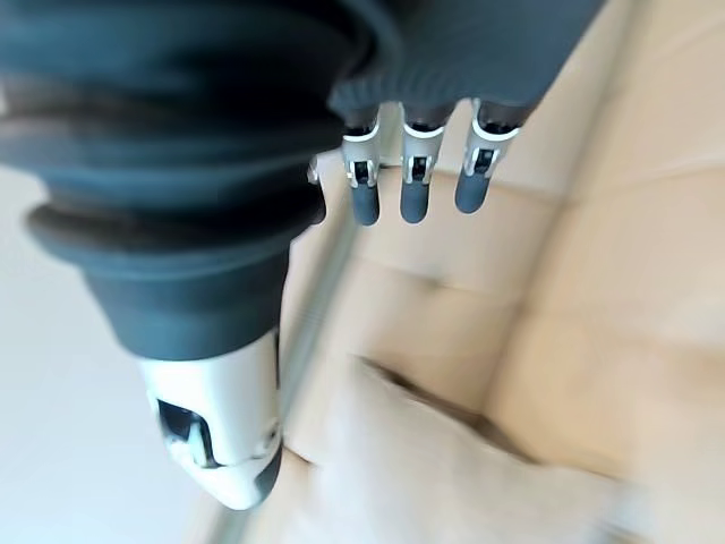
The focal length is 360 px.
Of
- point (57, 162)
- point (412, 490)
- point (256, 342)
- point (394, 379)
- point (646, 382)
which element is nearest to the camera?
point (57, 162)

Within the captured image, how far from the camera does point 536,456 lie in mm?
401

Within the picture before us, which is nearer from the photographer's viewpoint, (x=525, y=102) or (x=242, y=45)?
(x=242, y=45)

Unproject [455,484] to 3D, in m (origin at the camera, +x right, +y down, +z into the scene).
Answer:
(0.134, 0.240, 0.438)

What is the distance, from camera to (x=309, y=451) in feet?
2.067

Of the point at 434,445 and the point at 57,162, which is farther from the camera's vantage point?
the point at 434,445

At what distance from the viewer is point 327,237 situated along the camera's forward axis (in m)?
0.694

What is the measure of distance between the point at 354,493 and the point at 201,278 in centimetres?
56.2

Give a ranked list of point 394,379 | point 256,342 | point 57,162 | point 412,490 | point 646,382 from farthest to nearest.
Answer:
point 394,379 → point 412,490 → point 646,382 → point 256,342 → point 57,162

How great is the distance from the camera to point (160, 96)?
0.042 metres

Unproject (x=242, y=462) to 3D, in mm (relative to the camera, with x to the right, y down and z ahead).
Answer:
(-22, 37, 76)

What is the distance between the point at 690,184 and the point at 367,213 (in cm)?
37.2

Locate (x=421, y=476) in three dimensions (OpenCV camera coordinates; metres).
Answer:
(0.099, 0.245, 0.466)

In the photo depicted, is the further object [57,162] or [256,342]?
[256,342]

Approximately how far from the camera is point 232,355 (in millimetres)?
60

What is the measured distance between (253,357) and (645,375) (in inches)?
15.64

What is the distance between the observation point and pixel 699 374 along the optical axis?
286 millimetres

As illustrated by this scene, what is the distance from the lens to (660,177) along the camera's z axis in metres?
0.388

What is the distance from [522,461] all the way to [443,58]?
461mm

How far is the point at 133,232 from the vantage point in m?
0.047

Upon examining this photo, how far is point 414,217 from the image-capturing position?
195 millimetres

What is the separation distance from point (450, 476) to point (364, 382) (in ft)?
0.671

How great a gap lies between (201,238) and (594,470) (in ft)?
1.397
